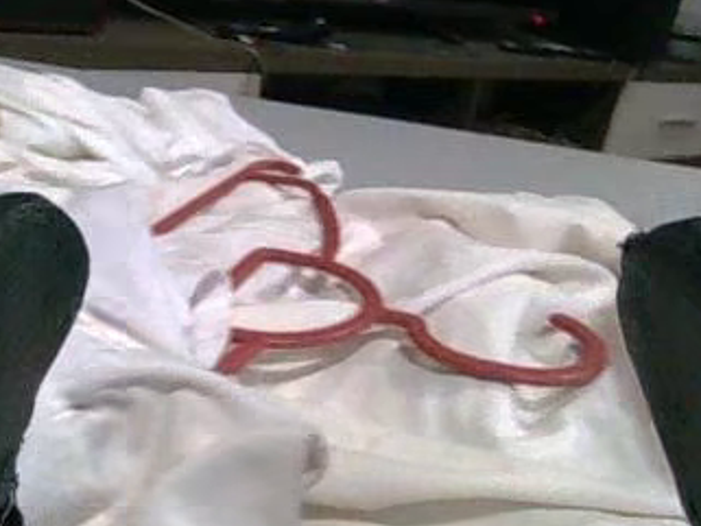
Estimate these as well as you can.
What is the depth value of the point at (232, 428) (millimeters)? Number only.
220

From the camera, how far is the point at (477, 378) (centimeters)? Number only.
31.1

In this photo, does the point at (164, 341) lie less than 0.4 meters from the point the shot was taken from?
yes

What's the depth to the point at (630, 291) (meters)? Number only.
0.104

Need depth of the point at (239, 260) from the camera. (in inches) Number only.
15.3

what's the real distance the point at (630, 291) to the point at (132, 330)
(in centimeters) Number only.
17.0

